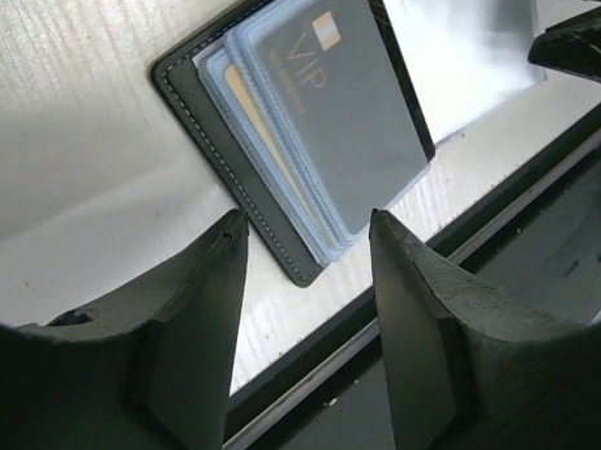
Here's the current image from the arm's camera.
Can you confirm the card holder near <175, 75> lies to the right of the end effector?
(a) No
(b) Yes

(a) No

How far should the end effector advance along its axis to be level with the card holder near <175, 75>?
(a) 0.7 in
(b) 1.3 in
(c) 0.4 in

(b) 1.3 in

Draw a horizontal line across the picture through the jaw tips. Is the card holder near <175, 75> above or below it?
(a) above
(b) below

(a) above

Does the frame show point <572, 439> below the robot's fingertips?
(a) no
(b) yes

(b) yes

